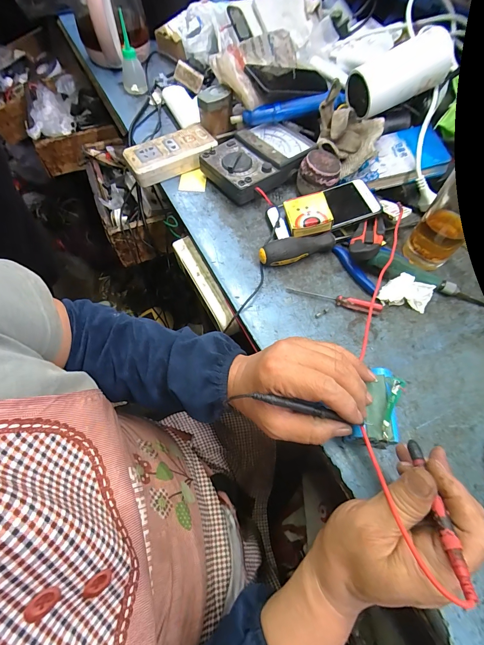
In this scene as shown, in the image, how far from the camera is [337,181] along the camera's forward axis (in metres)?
0.465

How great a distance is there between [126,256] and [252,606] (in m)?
0.589

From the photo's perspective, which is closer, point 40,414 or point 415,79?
point 40,414

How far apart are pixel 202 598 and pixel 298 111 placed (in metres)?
0.684

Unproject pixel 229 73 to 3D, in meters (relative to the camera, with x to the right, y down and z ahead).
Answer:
(-0.020, -0.406, 0.489)

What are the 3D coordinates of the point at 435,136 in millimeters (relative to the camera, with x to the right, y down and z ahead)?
(314, -301, 485)

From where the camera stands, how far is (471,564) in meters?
0.182

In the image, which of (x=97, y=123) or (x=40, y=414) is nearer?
(x=40, y=414)

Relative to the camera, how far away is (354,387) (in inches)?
10.15

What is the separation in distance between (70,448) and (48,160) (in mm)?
863

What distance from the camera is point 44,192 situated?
1.602m

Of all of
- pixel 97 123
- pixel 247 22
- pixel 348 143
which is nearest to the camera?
pixel 348 143

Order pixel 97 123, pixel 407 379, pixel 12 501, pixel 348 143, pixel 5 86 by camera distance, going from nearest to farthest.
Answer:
pixel 12 501, pixel 407 379, pixel 348 143, pixel 97 123, pixel 5 86

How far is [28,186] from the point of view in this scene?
160.5 cm

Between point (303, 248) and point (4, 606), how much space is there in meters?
0.407

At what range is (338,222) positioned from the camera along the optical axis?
0.428 metres

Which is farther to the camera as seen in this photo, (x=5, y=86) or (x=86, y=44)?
(x=5, y=86)

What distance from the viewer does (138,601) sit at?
20.5 cm

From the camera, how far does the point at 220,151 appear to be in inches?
19.61

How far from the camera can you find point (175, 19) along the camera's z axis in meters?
0.677

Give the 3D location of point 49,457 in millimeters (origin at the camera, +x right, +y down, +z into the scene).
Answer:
(-127, 89, 198)

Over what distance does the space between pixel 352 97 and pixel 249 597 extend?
673mm

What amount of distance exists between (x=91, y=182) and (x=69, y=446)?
24.05 inches
